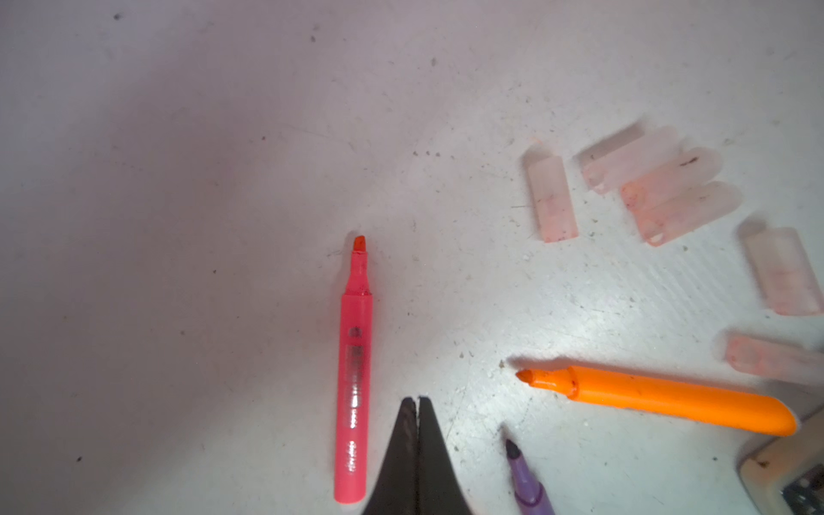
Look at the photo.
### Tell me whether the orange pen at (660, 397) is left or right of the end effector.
Right.

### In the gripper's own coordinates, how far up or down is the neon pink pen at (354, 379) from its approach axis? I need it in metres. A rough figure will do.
Down by 0.03 metres.

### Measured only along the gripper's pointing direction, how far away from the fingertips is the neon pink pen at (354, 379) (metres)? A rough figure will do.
Roughly 0.04 metres.

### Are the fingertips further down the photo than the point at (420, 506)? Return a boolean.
False.

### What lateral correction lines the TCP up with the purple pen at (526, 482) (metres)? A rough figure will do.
Right by 0.05 metres.

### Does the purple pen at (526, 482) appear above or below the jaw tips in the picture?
Below.

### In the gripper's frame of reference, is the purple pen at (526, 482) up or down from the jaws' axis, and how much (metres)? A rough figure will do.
Down by 0.07 metres.

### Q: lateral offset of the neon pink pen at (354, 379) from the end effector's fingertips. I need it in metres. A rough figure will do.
Left by 0.03 metres.

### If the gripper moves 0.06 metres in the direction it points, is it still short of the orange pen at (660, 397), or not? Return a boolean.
False

